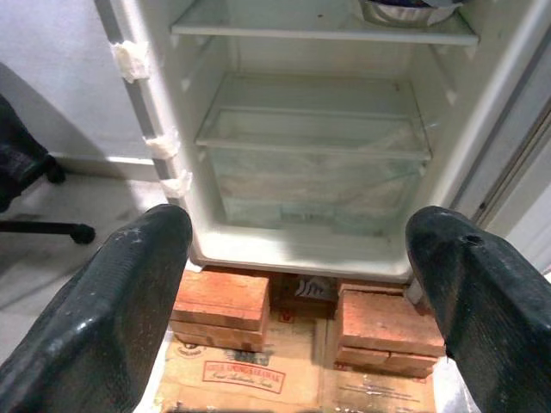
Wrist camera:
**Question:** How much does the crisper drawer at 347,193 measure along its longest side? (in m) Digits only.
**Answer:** 0.347

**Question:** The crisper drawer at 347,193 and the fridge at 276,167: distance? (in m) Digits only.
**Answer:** 0.138

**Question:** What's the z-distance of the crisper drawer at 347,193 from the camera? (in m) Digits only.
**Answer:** 0.630

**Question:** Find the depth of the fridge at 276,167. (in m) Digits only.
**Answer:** 0.602

